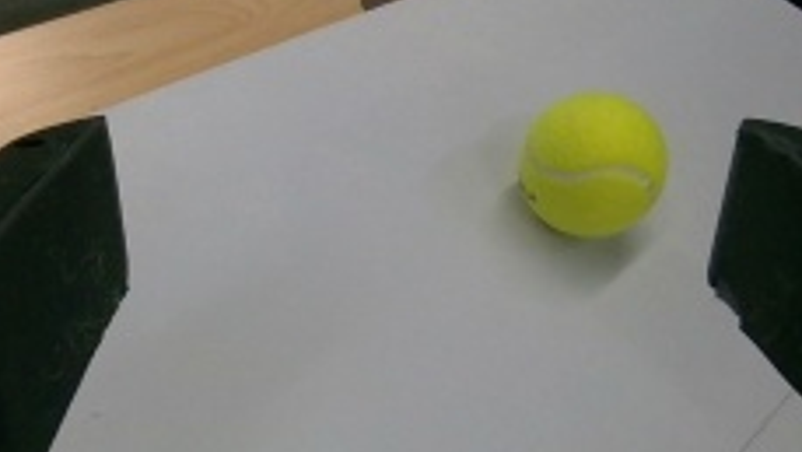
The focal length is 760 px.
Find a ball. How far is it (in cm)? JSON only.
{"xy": [593, 166], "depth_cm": 32.2}
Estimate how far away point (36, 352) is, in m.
0.080
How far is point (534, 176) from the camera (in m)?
0.340
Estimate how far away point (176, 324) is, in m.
0.301
